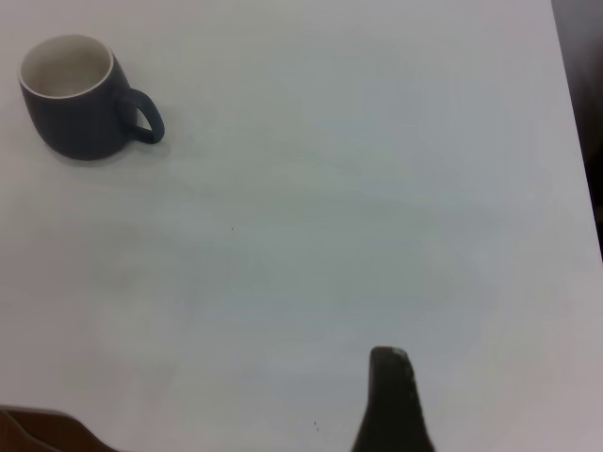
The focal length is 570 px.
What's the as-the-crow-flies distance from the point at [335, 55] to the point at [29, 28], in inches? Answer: 13.3 in
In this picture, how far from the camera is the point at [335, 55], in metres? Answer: 0.632 m
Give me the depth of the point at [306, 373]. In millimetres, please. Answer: 466 mm
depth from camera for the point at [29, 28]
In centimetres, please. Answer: 63.6 cm
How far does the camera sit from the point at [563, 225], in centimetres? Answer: 53.8 cm
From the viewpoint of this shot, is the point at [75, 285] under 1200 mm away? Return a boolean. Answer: true
